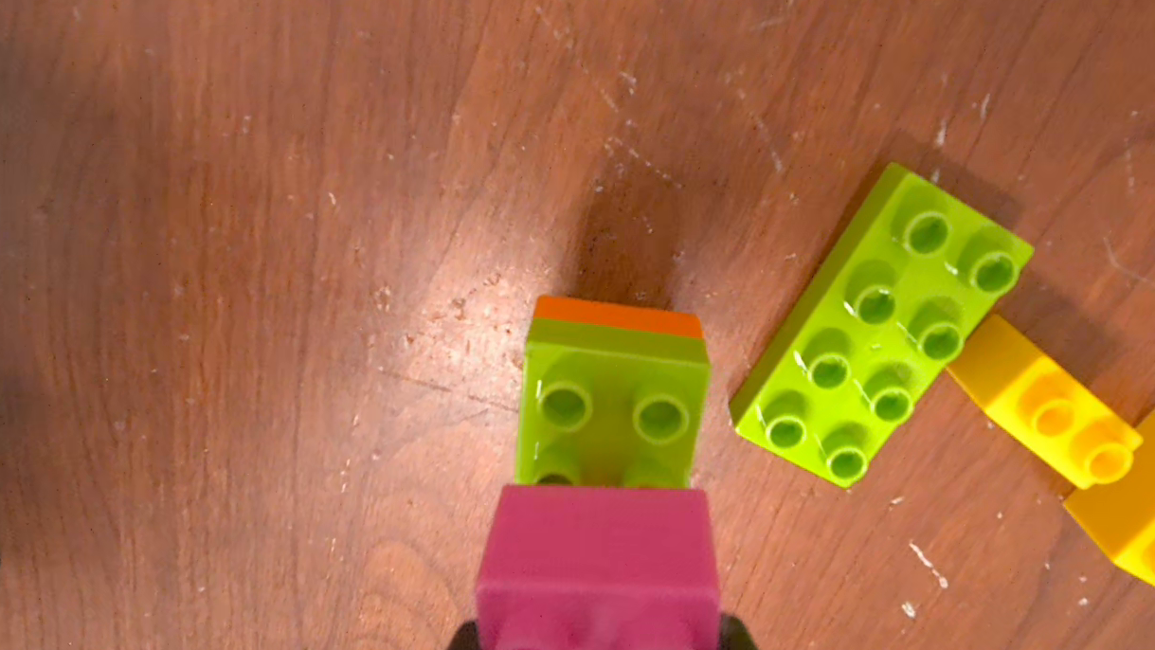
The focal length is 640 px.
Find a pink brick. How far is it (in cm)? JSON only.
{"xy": [598, 602], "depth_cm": 7.8}
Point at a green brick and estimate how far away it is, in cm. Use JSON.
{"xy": [920, 266], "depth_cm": 13.0}
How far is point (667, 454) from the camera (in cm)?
11.5
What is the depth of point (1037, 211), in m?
0.135
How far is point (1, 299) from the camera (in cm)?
14.7
